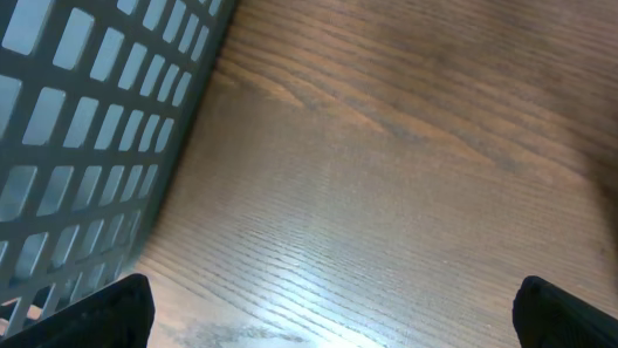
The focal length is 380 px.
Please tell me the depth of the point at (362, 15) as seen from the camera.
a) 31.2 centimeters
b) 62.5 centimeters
a
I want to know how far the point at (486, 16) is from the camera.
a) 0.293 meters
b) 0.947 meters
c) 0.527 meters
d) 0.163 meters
a
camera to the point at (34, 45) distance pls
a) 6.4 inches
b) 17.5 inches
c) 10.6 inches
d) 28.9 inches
a
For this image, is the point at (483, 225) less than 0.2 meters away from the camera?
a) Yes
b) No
b
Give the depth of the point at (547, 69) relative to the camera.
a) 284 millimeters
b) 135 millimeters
a
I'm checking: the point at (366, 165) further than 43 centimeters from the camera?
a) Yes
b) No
b
